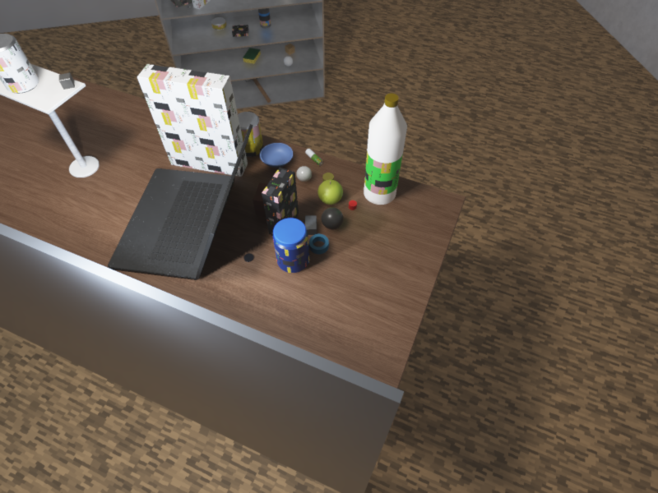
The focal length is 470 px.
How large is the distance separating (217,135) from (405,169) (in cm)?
161.2

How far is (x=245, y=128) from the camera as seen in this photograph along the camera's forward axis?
1273mm

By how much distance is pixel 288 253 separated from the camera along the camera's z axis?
1056 mm

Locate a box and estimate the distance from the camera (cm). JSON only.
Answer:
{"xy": [280, 198], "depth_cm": 107.6}

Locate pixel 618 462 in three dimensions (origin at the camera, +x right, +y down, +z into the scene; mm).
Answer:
(1091, 812, 1755)

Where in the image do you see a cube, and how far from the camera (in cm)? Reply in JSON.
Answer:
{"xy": [67, 80], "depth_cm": 108.8}

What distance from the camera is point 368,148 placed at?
3.711 ft

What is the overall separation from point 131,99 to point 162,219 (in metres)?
0.555

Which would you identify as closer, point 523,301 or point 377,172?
point 377,172

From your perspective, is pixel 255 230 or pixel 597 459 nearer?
pixel 255 230

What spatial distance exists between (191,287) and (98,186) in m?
0.452

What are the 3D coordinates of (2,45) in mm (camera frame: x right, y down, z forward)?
(-710, -438, 1016)

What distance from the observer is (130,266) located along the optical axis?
1.129 m

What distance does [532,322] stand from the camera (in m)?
2.089

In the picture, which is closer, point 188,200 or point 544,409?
point 188,200

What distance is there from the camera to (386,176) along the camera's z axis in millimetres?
1166

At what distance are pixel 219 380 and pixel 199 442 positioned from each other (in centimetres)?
85.2

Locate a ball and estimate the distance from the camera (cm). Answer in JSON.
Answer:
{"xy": [332, 218], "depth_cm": 116.4}

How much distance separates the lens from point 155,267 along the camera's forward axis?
1128mm

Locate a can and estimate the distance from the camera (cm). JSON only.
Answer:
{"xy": [255, 136], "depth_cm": 130.6}

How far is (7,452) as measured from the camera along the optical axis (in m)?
1.784
